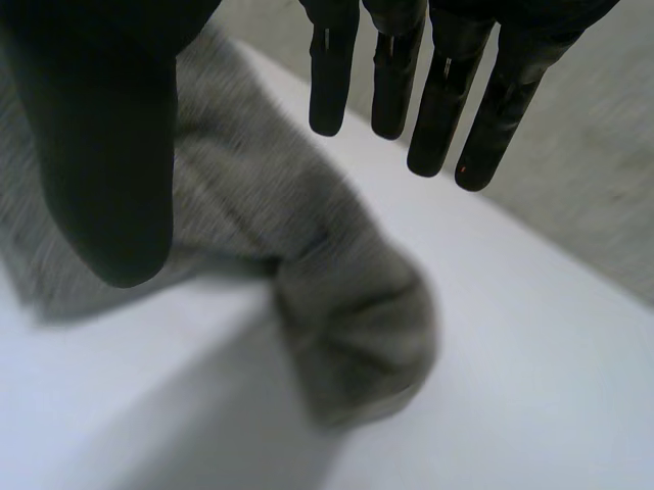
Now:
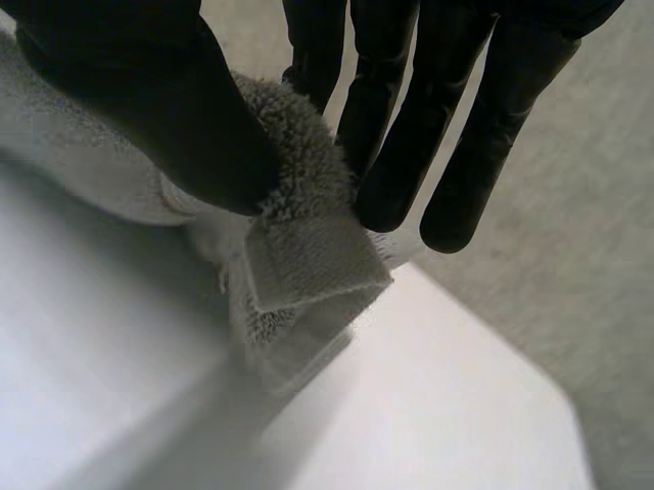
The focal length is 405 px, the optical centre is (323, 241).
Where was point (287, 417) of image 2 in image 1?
[427, 392]
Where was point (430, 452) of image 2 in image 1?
[582, 423]
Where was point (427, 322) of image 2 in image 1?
[545, 280]
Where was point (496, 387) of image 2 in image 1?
[635, 347]
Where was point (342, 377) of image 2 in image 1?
[473, 346]
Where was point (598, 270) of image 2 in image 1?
out of view
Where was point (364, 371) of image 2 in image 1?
[493, 337]
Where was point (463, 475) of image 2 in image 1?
[624, 447]
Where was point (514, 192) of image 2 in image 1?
[641, 123]
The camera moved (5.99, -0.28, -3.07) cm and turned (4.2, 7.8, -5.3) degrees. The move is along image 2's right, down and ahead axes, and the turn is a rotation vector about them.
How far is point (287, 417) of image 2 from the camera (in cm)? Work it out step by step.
Match in image 1: (427, 392)
Lens distortion: small
Corrected for the turn = (427, 392) rotated by (-4.2, -7.8, 5.3) degrees = (357, 429)
Shift in x = 357 − 287 = 70 px
Pixels from centre = 357 − 323 = 34 px
Depth = (focal length × move right − pixels from centre × move ahead) / shift = (405 × 5.99 − 34 × (-3.07)) / 70 = (2425.95 − (-104.38)) / 70 = 2530.33 / 70 = 36.1 cm
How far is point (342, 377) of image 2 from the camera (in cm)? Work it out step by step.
Match in image 1: (473, 346)
Lens distortion: small
Corrected for the turn = (473, 346) rotated by (-4.2, -7.8, 5.3) degrees = (404, 384)
Shift in x = 404 − 342 = 62 px
Pixels from centre = 404 − 323 = 81 px
Depth = (focal length × move right − pixels from centre × move ahead) / shift = (405 × 5.99 − 81 × (-3.07)) / 62 = (2425.95 − (-248.67)) / 62 = 2674.62 / 62 = 43.1 cm
